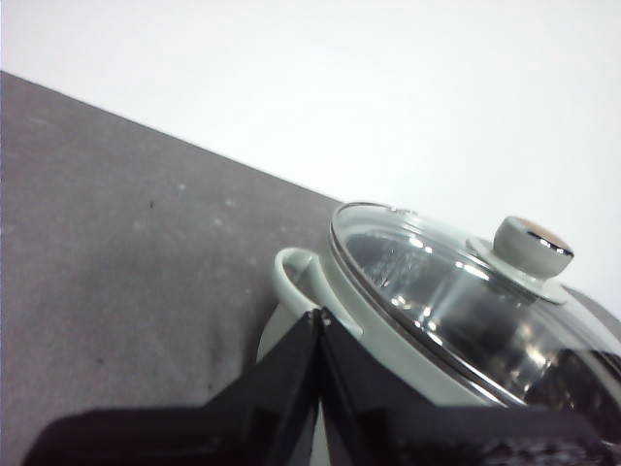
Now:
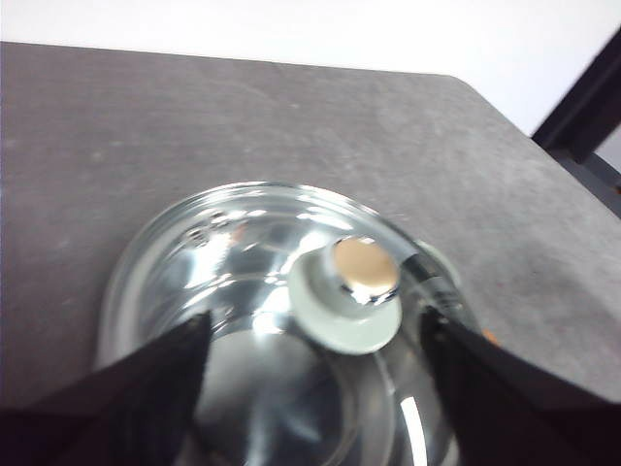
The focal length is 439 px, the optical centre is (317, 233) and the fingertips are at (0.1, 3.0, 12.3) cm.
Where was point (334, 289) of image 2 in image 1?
[523, 233]
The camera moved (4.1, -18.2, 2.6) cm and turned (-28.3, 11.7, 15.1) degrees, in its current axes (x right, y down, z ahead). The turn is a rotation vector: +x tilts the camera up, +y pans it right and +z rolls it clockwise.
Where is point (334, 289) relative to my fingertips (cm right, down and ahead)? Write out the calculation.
In image 1: (523, 233)
Lens distortion: small
Corrected for the turn = (523, 233) rotated by (28.3, -11.7, -15.1) degrees = (407, -42)
Disparity in y = -42 − 289 = -331 px
Pixels from centre = -42 − 233 = -275 px
Depth = (focal length × move down − pixels from centre × move ahead) / disparity = (439 × (-18.2) − (-275) × 2.6) / (-331) = (-7989.8 − (-715)) / (-331) = -7274.8 / (-331) = 22.0 cm
Right of the camera = (x − centre x) × depth / focal length = (334 − 317) × 22.0 / 439 = 0.9 cm
Down from the camera = (y − centre y) × depth / focal length = (289 − 233) × 22.0 / 439 = 2.8 cm
Offset = (right, down, depth) − fingertips = (0.9, 2.8, 22.0) − (0.1, 3.0, 12.3) = (0.8, -0.2, 9.7) cm
Between the fingers? no
